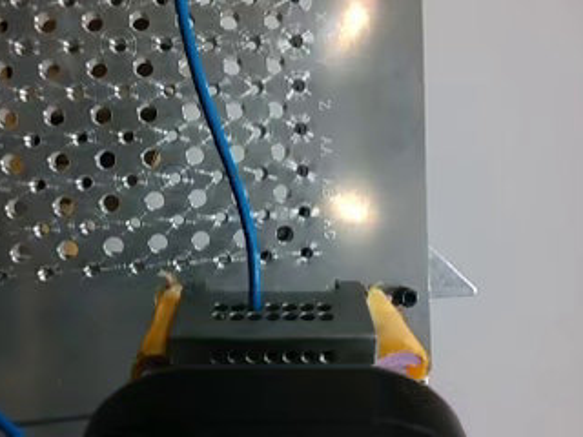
The estimated depth of pixel (x=115, y=179) from the camera is 25 centimetres.
The estimated depth of pixel (x=24, y=254) from the camera is 24 centimetres.
The estimated depth of pixel (x=115, y=33) from the camera is 24 centimetres.
The estimated depth of pixel (x=341, y=261) from the camera is 27 centimetres.
The estimated depth of pixel (x=503, y=115) from the camera is 29 centimetres.
The estimated depth of pixel (x=6, y=284) from the camera is 24 centimetres.
Along the camera's viewing axis, pixel (x=578, y=182) is 31 centimetres out.
